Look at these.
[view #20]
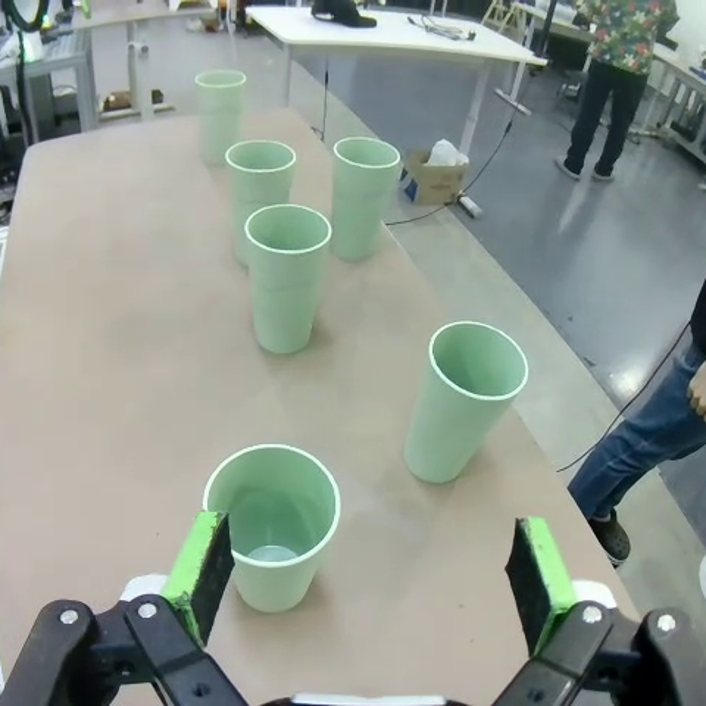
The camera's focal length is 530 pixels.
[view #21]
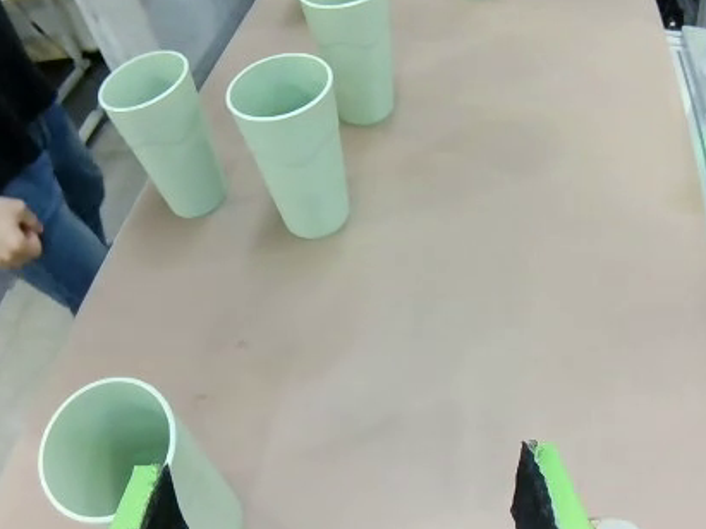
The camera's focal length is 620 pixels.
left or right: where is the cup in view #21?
left
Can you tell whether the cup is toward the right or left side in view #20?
right
